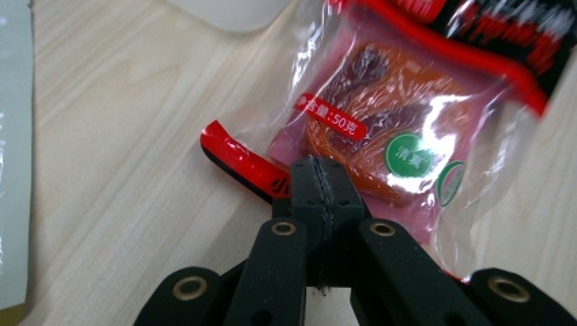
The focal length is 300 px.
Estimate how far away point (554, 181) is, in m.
0.135
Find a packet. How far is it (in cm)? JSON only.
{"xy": [421, 78], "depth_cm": 11.3}
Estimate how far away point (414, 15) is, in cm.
11.3
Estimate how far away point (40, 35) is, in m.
0.138
